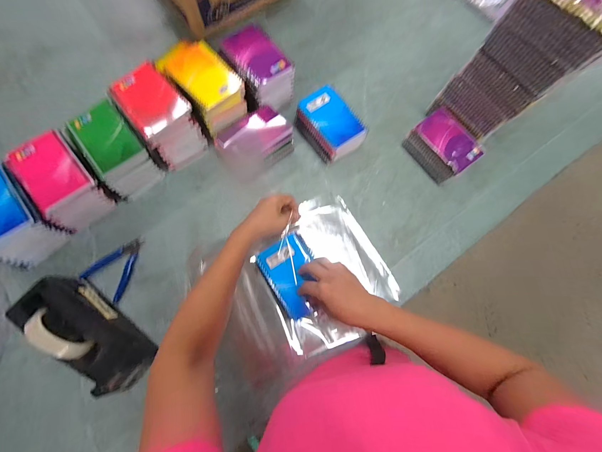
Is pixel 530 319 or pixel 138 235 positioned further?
pixel 530 319

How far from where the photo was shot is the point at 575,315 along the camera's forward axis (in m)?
1.49

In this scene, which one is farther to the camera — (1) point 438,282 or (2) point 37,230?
(1) point 438,282

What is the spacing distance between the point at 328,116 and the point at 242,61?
19.7 centimetres

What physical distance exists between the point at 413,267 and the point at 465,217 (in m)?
0.17

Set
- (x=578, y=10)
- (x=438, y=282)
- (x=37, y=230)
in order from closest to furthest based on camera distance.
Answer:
1. (x=578, y=10)
2. (x=37, y=230)
3. (x=438, y=282)

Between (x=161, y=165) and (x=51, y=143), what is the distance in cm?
16.9

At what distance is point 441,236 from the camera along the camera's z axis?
0.54 m

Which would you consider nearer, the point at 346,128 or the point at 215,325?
the point at 215,325

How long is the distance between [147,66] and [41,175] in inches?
10.37

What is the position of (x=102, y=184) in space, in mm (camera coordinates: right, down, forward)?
(-352, -73, 465)

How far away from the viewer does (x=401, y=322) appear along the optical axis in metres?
0.35

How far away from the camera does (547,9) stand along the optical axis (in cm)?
35.2

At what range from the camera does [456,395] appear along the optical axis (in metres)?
0.27

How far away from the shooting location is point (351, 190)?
0.56m

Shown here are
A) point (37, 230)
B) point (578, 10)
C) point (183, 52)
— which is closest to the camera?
point (578, 10)

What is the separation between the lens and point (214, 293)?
349 millimetres

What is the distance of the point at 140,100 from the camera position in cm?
47.9

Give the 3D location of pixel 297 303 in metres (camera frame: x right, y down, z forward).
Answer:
(-0.005, 0.132, 0.445)

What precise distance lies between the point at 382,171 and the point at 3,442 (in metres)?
0.86

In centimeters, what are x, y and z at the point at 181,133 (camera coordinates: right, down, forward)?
(-22.8, -17.5, 49.9)

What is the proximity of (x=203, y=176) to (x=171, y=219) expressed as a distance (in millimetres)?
109

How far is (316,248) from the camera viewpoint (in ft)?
1.77
